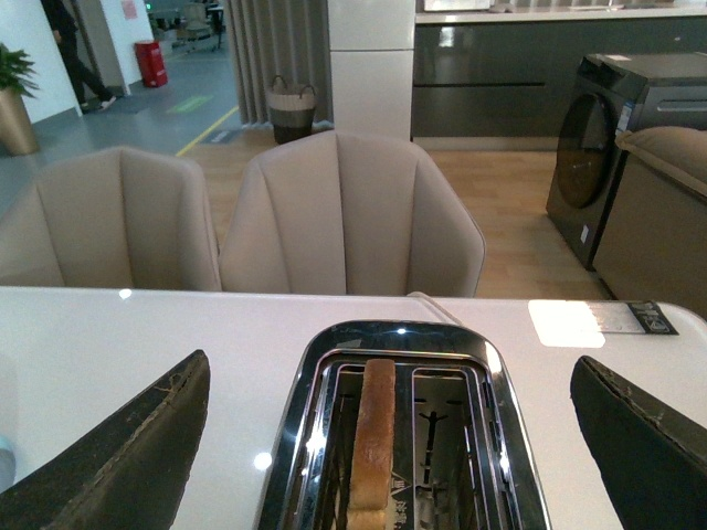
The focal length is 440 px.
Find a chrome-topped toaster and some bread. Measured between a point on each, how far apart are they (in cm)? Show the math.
Chrome-topped toaster: pixel (401, 343), depth: about 32.4 cm
Bread: pixel (372, 437), depth: about 20.9 cm
Gap in the image plane: about 3.7 cm
Depth gap = 32.4 - 20.9 = 11.5 cm
Total distance = sqrt(gap in the image plane^2 + depth gap^2) = sqrt(3.7^2 + 11.5^2) = 12.1 cm
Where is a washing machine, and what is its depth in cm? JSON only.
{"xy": [619, 156], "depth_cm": 172.3}
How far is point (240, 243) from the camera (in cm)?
78.4
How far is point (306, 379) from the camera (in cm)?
30.4
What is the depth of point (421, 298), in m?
0.699
